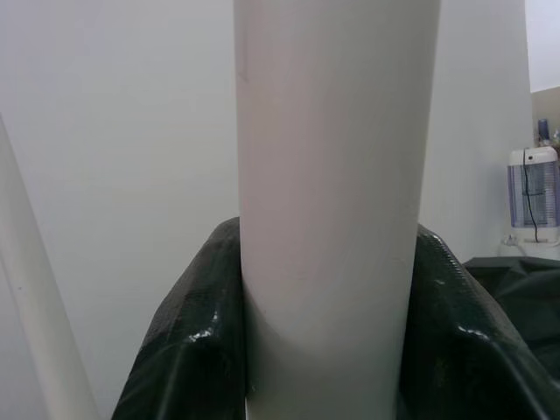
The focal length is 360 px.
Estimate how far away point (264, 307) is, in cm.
6.4
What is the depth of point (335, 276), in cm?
5.8
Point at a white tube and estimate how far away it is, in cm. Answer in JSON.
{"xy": [335, 72], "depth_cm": 5.4}
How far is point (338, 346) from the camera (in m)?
0.061
